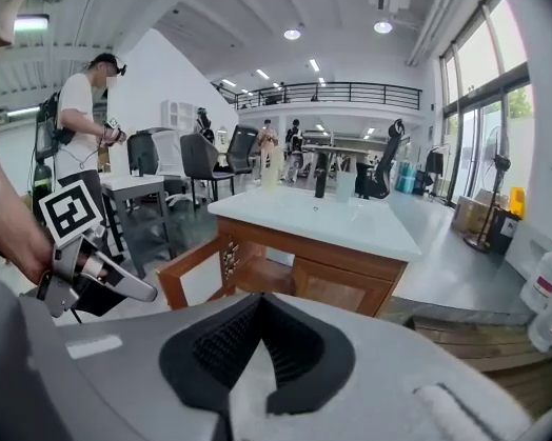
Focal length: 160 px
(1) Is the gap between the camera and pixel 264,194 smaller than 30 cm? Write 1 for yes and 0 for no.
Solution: 0
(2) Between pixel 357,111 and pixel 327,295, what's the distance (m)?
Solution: 6.194 m
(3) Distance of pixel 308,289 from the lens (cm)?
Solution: 46.2 cm
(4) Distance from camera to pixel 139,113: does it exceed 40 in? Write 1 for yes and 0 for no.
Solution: 1
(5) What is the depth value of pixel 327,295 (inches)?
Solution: 17.3 in
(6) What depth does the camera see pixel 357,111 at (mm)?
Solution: 4463 mm
